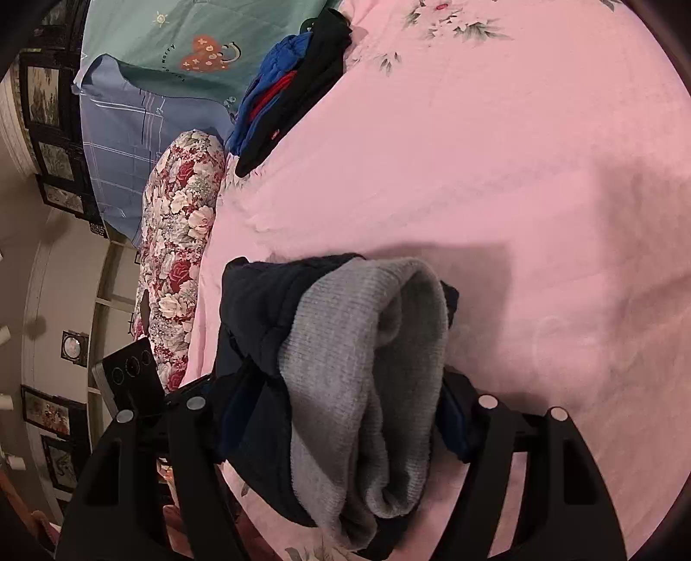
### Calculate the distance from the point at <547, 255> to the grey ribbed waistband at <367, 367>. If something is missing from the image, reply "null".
8.7 centimeters

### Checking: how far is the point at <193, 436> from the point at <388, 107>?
25.1 centimeters

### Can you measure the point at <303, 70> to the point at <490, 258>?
35.6 centimeters

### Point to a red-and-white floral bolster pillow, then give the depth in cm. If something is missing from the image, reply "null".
<177, 258>, 56.1 centimeters

